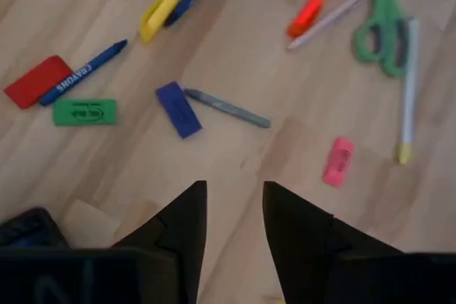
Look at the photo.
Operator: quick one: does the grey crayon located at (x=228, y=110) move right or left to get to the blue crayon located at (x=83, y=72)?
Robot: left
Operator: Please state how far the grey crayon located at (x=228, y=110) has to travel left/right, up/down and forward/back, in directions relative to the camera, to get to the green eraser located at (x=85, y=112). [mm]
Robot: left by 118; down by 7; back by 36
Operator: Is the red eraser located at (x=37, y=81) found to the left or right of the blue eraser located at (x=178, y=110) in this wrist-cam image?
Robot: left
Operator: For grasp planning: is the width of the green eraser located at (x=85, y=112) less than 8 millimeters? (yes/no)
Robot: no
